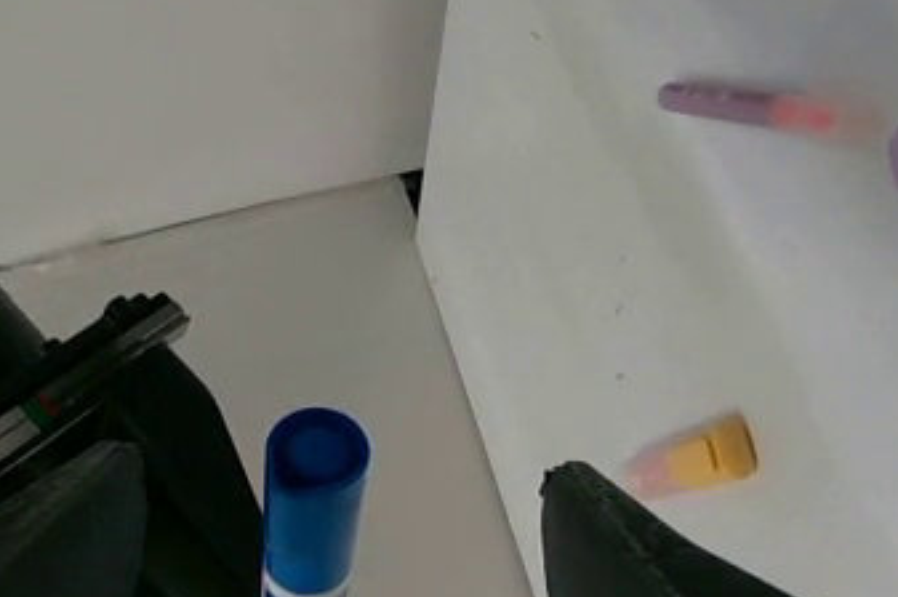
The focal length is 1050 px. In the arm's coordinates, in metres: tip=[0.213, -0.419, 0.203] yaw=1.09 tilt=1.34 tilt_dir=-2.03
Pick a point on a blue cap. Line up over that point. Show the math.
Blue cap: pixel (318, 446)
Going straight down, the gripper lands at: (338, 478)
Gap right in the image ~ -0.008 m
Gap up in the image ~ -0.003 m
Image right, in the arm's axes = (cos(yaw), sin(yaw)) = (cos(1.09), sin(1.09)) = (0.462, 0.887)
Image up, in the arm's axes = (-sin(yaw), cos(yaw)) = (-0.887, 0.462)
Move = gap right * image right + gap up * image up = -0.008 * (0.462, 0.887) + (-0.003) * (-0.887, 0.462) = (-0.001, -0.008) m
New position = tip + move = (0.213, -0.419) + (-0.001, -0.008) = (0.212, -0.427) m
Length of the move = sqrt((-0.001)**2 + (-0.008)**2) = 0.008 m
Lined up to begin with (within 0.02 m)? 0.008 < 0.02, so yes
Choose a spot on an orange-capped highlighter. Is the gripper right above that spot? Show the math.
Orange-capped highlighter: pixel (710, 457)
Going straight down, the gripper lands at: (338, 478)
Gap right in the image ~ -0.113 m (measured parallel to the ground, though from here the point appears right of the landing spot)
Gap up in the image ~ -0.219 m
Image right, in the arm's axes = (cos(yaw), sin(yaw)) = (cos(1.09), sin(1.09)) = (0.462, 0.887)
Image up, in the arm's axes = (-sin(yaw), cos(yaw)) = (-0.887, 0.462)
Move = gap right * image right + gap up * image up = -0.113 * (0.462, 0.887) + (-0.219) * (-0.887, 0.462) = (0.142, -0.201) m
New position = tip + move = (0.213, -0.419) + (0.142, -0.201) = (0.355, -0.620) m
Length of the move = sqrt(0.142**2 + (-0.201)**2) = 0.246 m
Lined up (within 0.02 m)? 0.246 >= 0.02, so no
